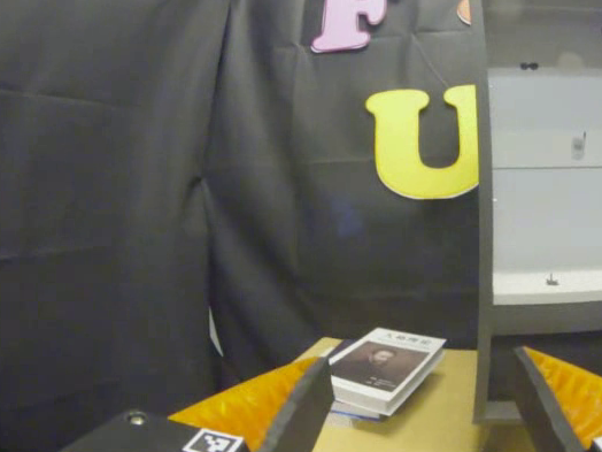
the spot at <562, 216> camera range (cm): 56
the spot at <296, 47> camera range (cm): 106
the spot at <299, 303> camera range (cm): 115
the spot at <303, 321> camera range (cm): 116
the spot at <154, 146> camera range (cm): 100
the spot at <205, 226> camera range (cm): 116
